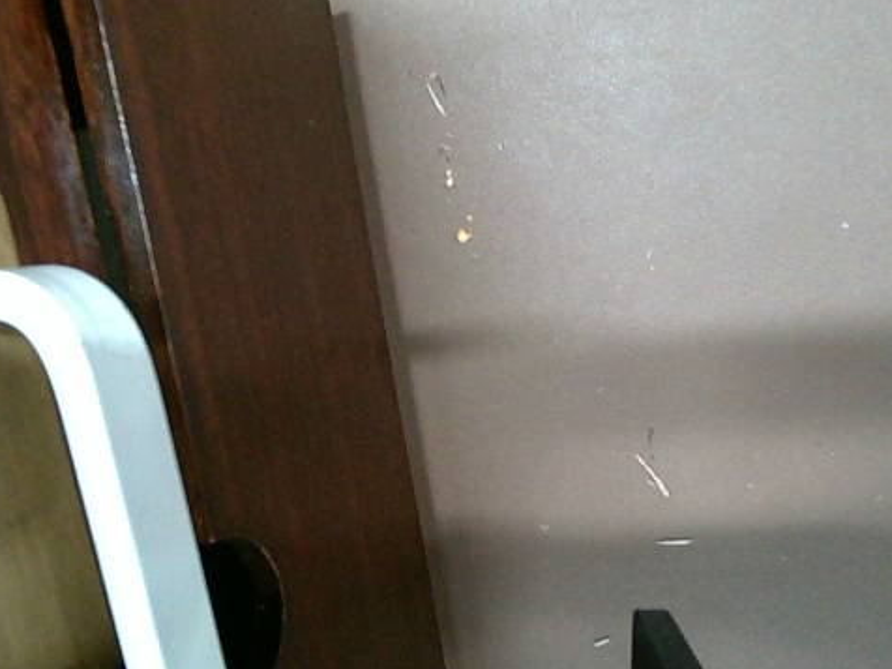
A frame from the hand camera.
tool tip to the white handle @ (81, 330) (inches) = 4.0
